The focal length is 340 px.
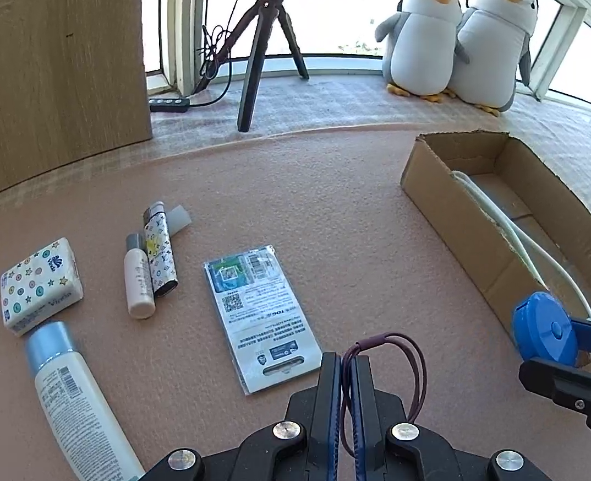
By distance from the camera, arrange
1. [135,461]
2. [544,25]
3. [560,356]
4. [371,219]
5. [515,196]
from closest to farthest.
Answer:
[560,356] < [135,461] < [371,219] < [515,196] < [544,25]

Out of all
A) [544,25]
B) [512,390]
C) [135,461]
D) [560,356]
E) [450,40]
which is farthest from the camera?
[544,25]

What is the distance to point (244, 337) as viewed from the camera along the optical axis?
0.721 feet

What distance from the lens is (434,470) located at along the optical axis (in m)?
0.054

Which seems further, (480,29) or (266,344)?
(480,29)

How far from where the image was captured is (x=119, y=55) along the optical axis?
0.297 meters

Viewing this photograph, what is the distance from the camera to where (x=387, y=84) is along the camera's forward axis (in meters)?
0.551

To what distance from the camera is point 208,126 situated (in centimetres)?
39.8

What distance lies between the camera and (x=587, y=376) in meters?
0.098

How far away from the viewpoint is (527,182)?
0.344 metres

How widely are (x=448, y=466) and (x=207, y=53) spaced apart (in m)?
0.481

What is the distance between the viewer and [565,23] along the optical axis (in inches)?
21.37

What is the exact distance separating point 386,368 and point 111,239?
253 millimetres

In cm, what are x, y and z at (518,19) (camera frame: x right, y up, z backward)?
(37.4, 41.8, -41.5)

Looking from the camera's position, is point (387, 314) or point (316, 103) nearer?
point (387, 314)

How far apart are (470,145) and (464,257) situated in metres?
0.151

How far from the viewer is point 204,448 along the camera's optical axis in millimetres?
176

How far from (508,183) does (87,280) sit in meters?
0.476

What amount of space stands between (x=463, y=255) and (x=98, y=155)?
416 millimetres

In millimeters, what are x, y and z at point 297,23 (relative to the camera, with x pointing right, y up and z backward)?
(-10, 364, -486)

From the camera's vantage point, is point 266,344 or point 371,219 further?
point 371,219

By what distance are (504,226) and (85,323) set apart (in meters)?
0.382

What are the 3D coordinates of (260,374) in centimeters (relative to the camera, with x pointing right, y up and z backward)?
(-2.4, -8.5, -20.6)
